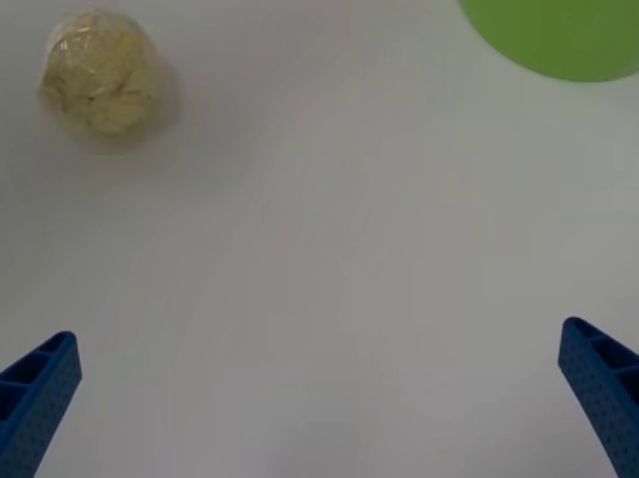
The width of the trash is 2.4 inches.
